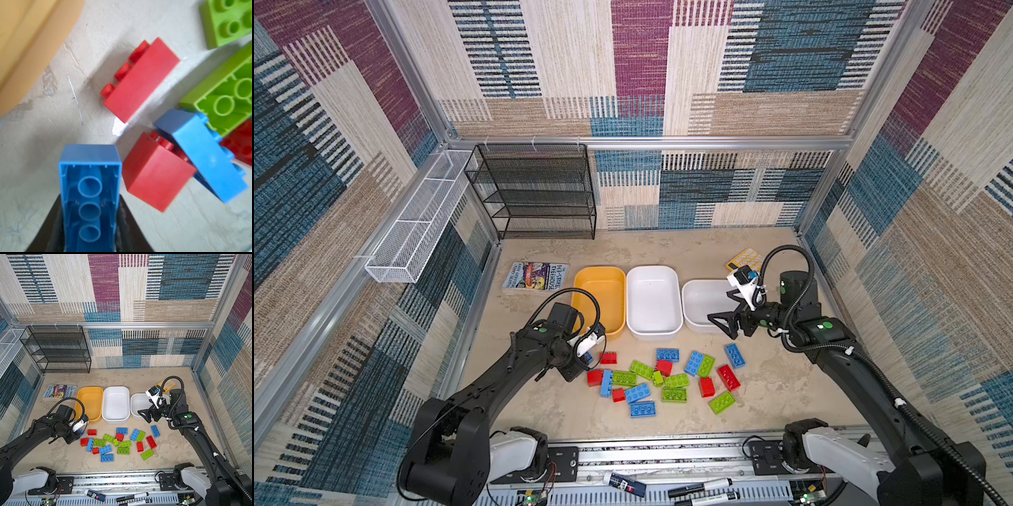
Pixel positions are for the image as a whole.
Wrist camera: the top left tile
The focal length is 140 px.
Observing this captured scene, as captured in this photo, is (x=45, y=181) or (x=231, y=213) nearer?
(x=45, y=181)

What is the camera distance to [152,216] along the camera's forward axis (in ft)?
0.50

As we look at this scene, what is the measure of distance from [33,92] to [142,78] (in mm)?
86

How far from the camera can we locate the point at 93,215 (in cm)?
7.8

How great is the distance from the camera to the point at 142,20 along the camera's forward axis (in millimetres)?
111

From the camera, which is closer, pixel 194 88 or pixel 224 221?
pixel 194 88

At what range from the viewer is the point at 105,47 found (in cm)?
10.9

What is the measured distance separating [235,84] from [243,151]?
4.7 centimetres

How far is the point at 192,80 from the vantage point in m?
0.13

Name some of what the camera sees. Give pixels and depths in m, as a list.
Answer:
- blue lego (90, 174): 0.072 m

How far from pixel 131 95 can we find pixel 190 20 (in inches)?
3.07

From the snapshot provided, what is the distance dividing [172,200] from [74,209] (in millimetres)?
70

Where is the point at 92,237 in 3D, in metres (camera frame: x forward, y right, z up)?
(0.081, -0.020, -0.060)

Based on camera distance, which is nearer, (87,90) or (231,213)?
(87,90)

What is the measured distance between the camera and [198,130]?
105 mm

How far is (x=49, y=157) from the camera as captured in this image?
0.382 feet

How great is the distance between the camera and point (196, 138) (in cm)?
10.6

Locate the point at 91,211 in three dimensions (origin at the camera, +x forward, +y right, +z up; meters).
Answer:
(0.079, -0.020, -0.045)
